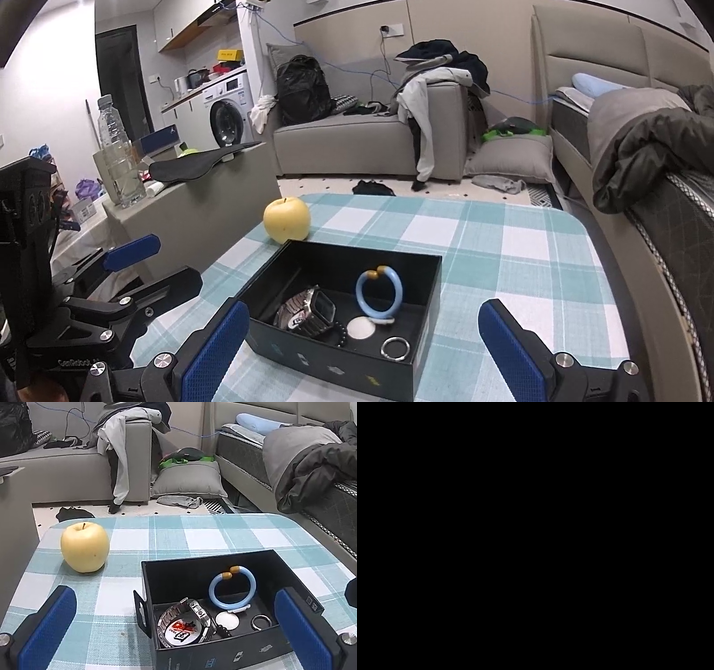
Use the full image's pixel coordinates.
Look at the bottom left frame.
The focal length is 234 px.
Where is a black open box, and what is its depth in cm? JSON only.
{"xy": [212, 660], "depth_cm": 18.2}
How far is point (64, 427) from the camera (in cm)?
155.5
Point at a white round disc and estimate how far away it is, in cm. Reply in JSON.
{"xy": [227, 621], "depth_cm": 26.6}
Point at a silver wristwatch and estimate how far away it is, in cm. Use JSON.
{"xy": [200, 610], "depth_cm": 22.8}
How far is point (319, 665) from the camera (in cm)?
5.9
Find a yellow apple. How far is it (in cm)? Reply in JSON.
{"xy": [85, 546], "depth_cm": 30.4}
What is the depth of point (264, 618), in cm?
27.2
